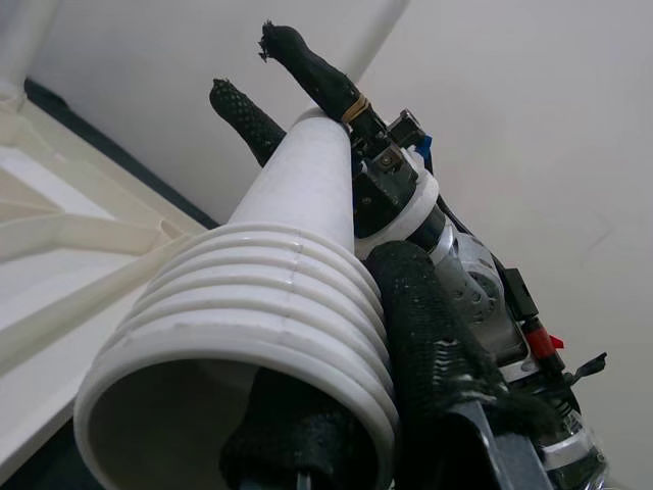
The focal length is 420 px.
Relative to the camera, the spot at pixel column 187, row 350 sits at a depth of 2.6 inches.
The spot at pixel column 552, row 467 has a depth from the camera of 10.5 inches.
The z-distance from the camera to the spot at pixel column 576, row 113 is 23.9 inches.
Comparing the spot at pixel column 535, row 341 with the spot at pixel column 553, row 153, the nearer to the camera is the spot at pixel column 535, row 341.
